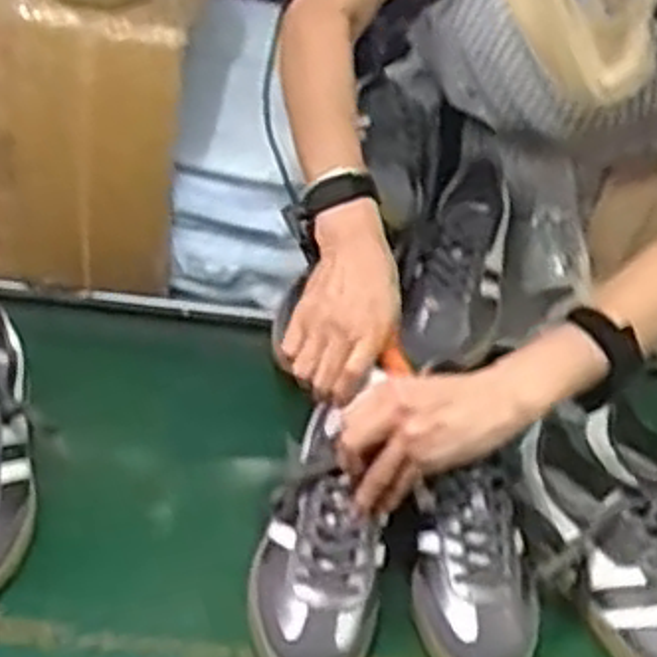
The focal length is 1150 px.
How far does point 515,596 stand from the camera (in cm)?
85.3

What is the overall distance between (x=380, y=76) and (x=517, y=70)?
18.7cm

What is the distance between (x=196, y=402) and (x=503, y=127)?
0.405 metres

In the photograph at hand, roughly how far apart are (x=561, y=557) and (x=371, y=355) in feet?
0.687

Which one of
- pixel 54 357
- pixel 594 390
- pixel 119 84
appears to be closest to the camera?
pixel 594 390

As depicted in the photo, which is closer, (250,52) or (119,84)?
(119,84)

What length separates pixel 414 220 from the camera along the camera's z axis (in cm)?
106.6

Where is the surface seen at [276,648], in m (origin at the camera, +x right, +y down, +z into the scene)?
(-0.038, 0.230, 0.825)

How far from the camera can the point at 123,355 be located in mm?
1138

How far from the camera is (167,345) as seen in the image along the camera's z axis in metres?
1.130

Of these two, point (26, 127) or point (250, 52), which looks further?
point (250, 52)

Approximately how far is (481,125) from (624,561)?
0.459m

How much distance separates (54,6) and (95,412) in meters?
0.425

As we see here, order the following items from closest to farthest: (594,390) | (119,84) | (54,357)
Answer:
(594,390), (119,84), (54,357)

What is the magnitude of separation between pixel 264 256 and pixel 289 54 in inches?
7.09

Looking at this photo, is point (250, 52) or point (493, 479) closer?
point (493, 479)

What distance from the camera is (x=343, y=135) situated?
1082 millimetres

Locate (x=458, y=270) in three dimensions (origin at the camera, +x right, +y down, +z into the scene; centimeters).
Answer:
(12.1, -5.4, 107.9)

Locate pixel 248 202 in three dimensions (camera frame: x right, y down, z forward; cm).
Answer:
(-7.1, -11.1, 101.5)

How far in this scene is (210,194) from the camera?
1019mm

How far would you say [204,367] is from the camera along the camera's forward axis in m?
1.139

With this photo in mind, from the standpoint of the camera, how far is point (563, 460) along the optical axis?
3.183ft

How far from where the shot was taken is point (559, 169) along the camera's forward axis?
113.8cm
